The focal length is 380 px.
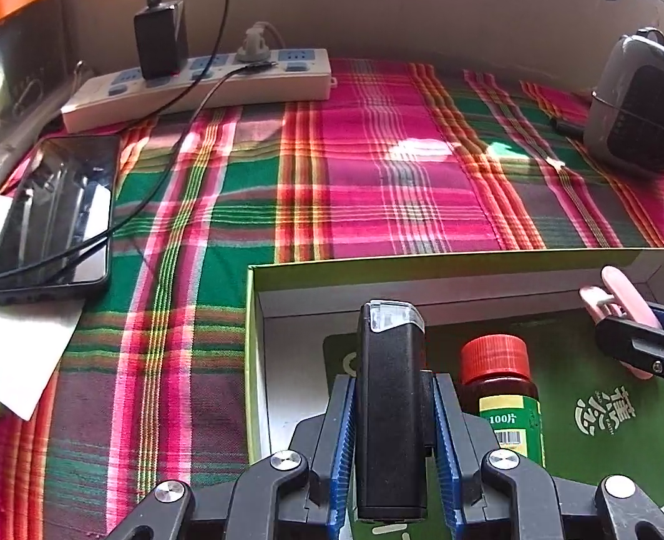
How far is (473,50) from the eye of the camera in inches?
15.72

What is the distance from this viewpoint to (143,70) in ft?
0.929

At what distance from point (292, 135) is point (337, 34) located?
227 millimetres

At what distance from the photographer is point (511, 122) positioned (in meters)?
0.316

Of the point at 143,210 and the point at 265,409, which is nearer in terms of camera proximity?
the point at 265,409

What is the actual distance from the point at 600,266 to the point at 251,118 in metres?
0.263

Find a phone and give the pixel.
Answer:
(57, 218)

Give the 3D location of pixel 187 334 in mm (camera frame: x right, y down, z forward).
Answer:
(-65, 28, 163)

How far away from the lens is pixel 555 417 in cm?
13.9

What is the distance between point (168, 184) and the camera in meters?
0.232

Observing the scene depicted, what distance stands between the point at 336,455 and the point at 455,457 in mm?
28

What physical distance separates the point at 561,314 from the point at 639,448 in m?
0.084

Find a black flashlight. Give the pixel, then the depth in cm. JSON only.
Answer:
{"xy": [390, 411], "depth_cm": 10.0}

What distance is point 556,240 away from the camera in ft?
0.703

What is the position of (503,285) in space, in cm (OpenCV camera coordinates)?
(7.9, 0.7, 16.6)

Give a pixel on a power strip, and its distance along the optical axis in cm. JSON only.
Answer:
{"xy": [196, 89], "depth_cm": 28.5}

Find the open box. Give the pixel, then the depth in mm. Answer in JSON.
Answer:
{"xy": [515, 262], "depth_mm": 157}

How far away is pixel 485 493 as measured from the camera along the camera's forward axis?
6.7cm

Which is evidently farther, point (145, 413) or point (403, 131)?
point (403, 131)

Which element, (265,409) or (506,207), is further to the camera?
(506,207)

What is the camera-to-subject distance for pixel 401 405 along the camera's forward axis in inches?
3.94
